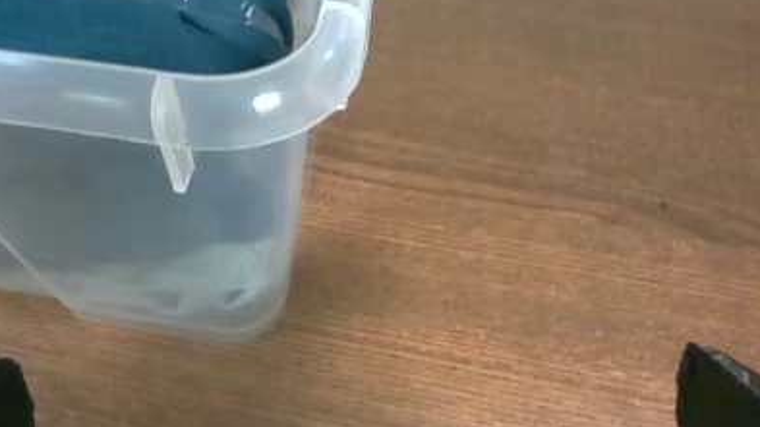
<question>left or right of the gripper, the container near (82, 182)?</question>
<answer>Left.</answer>
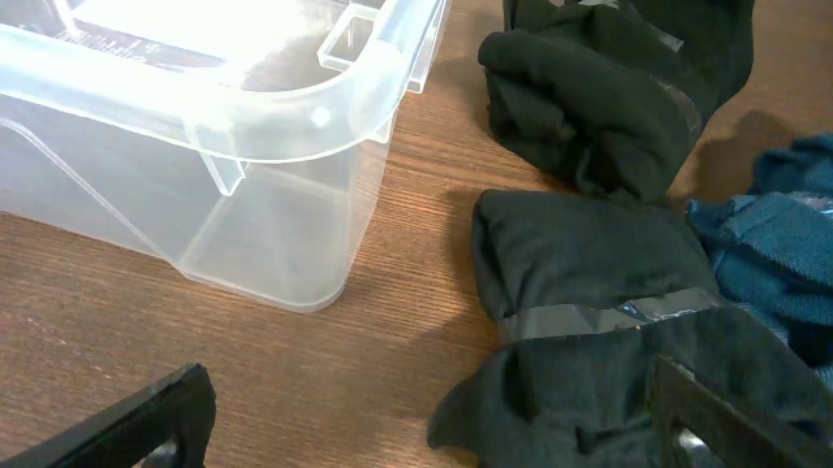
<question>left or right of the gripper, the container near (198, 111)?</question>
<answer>Left.</answer>
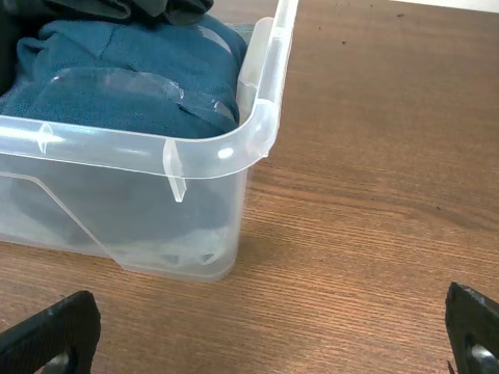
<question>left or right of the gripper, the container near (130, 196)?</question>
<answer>Left.</answer>
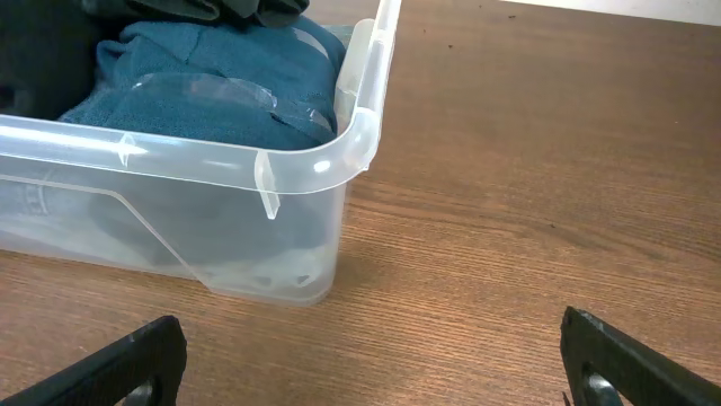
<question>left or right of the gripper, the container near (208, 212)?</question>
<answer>Left.</answer>
